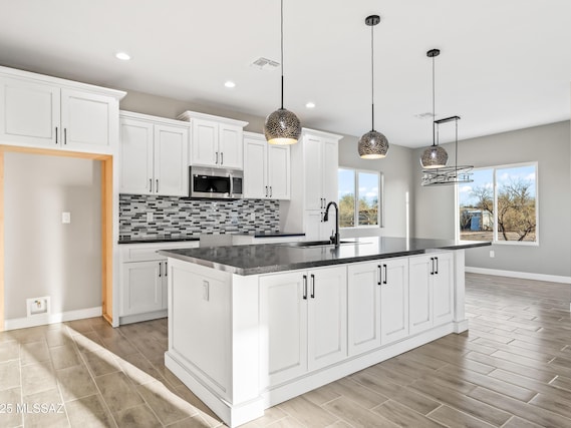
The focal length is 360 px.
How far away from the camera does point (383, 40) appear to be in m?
3.29

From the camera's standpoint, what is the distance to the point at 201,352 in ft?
7.81

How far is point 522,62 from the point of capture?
375 cm

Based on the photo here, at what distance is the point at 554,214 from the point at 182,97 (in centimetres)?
638

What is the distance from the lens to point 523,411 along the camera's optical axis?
81.9 inches

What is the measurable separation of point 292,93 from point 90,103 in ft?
7.72

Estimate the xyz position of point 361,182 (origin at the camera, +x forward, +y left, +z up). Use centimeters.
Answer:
(746, -158, 64)

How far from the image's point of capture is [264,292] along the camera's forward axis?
2163mm

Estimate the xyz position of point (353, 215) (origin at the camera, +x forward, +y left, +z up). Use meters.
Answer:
(7.25, -1.38, -0.02)

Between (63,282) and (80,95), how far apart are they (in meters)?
2.05

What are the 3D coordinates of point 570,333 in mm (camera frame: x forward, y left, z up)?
(3477, -2806, -1175)

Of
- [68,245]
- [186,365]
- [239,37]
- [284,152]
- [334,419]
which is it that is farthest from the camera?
[284,152]

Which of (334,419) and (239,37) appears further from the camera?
(239,37)

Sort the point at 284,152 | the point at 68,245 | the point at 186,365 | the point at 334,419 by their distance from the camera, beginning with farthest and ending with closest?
the point at 284,152
the point at 68,245
the point at 186,365
the point at 334,419

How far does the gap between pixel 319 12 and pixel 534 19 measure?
1.80 metres

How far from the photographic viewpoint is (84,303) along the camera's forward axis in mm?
4257

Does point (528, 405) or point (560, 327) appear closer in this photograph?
point (528, 405)

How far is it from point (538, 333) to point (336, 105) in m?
3.71

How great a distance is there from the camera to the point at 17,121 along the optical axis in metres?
3.50

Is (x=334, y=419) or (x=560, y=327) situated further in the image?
(x=560, y=327)

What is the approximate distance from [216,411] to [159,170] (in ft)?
10.3

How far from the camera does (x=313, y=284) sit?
237cm

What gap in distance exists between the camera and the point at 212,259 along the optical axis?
2.22 metres
